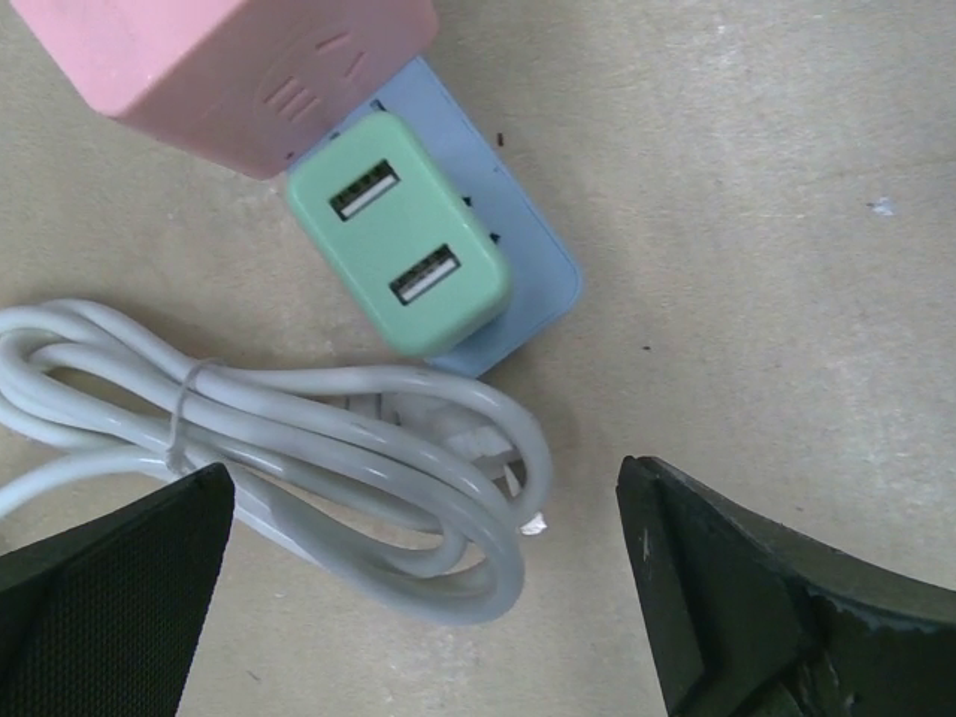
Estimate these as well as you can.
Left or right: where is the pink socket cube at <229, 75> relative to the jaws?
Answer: Left
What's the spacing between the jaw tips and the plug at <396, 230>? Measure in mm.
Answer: Approx. 61 mm
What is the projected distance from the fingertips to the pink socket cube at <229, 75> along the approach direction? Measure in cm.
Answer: Approx. 3.1 cm
